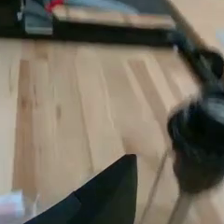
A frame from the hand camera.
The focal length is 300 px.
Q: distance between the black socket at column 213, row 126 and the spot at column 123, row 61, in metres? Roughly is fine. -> About 0.48 m.
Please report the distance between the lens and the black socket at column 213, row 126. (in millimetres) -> 137 mm, roughly.
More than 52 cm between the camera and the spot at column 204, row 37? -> Yes
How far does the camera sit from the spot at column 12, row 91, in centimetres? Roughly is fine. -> Around 49 cm.
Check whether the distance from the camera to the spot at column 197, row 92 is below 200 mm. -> No
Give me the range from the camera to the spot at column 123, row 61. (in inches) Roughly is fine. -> Close to 24 in.
